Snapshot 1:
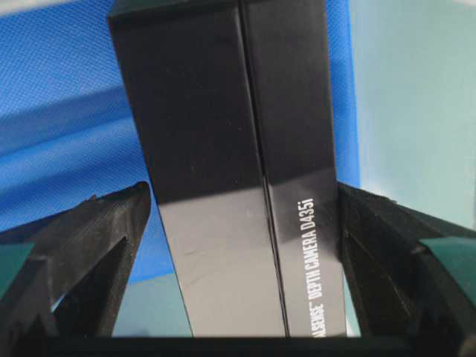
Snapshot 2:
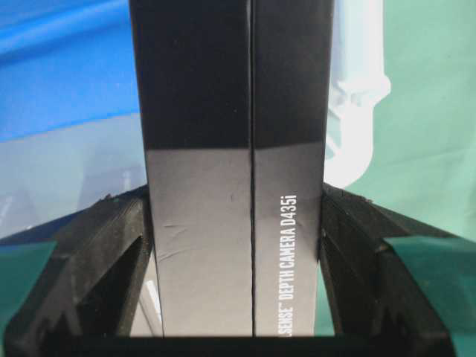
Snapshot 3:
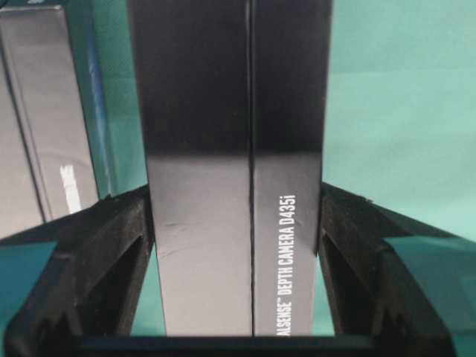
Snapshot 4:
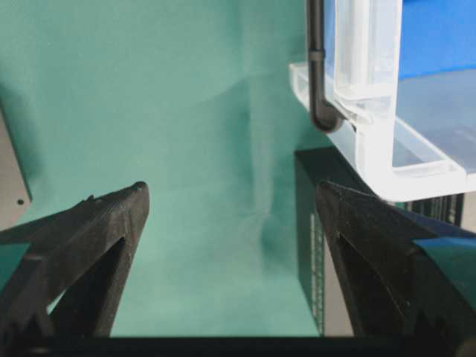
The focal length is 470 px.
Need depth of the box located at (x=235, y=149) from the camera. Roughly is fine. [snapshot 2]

About 14 cm from the camera.

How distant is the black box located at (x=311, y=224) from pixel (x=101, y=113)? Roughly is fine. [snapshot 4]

19 cm

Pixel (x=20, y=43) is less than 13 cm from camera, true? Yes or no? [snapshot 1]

no

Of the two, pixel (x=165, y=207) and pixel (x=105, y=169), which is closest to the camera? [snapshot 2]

Pixel (x=165, y=207) is nearer the lens.

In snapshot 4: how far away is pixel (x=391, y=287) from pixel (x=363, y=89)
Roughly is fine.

13 cm or so.

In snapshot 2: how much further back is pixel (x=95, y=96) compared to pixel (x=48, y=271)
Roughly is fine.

Approximately 28 cm.

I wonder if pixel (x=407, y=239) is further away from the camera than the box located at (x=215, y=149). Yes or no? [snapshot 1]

no

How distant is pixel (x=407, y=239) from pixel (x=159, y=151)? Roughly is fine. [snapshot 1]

Around 6 cm.

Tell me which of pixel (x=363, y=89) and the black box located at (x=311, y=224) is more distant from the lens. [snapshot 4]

My answer is the black box located at (x=311, y=224).

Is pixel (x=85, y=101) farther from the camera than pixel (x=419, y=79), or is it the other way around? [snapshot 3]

Looks like pixel (x=419, y=79).

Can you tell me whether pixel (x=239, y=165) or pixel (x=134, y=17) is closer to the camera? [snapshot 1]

It's pixel (x=134, y=17).

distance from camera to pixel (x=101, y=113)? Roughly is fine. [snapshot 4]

The camera is 36 cm from pixel (x=101, y=113).

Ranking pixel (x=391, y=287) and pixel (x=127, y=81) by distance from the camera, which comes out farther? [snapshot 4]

Pixel (x=127, y=81) sits farther back.

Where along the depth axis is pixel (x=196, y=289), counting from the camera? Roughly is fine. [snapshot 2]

16 cm from the camera.

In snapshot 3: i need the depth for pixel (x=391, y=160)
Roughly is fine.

Its depth is about 33 cm.

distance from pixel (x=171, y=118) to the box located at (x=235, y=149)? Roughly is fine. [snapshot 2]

My estimate is 2 cm.

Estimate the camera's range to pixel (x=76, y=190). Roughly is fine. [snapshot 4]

39 cm or so.

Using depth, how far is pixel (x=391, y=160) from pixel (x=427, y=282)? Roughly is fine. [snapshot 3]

It's about 25 cm.

